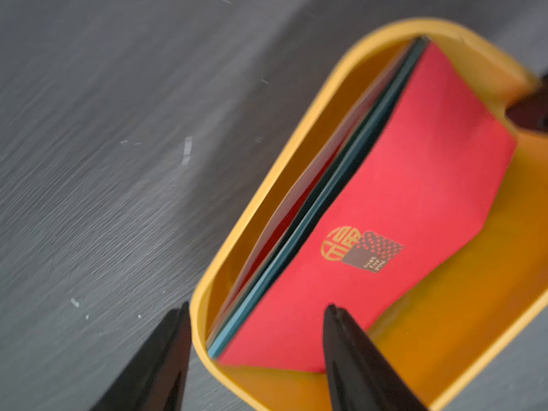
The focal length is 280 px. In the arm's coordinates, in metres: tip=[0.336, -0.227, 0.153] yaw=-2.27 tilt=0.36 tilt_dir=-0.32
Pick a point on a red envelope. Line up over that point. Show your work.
Red envelope: pixel (410, 209)
Going straight down, the gripper lands at: (264, 254)
Gap right in the image ≈ 0.079 m
Gap up in the image ≈ 0.022 m
Image right, in the arm's axes = (cos(yaw), sin(yaw)) = (cos(-2.27), sin(-2.27)) = (-0.644, -0.765)
Image up, in the arm's axes = (-sin(yaw), cos(yaw)) = (0.765, -0.644)
Move = gap right * image right + gap up * image up = 0.079 * (-0.644, -0.765) + 0.022 * (0.765, -0.644) = (-0.034, -0.075) m
Goal = tip + move = (0.336, -0.227) + (-0.034, -0.075) = (0.302, -0.302) m
Distance to move = sqrt((-0.034)^2 + (-0.075)^2) = 0.082 m
Already lined up (within 0.02 m)? 0.082 >= 0.02, so no
